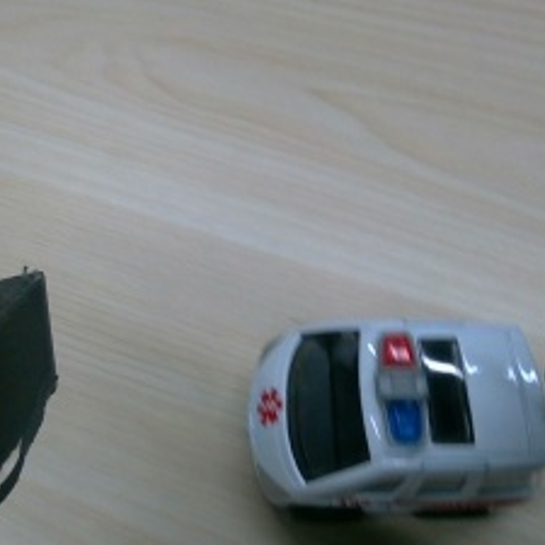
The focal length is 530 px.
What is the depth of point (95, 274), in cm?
15.8
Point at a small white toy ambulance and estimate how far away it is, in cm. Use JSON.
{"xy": [398, 427], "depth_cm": 9.9}
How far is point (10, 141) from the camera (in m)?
0.18
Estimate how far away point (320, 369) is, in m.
0.11
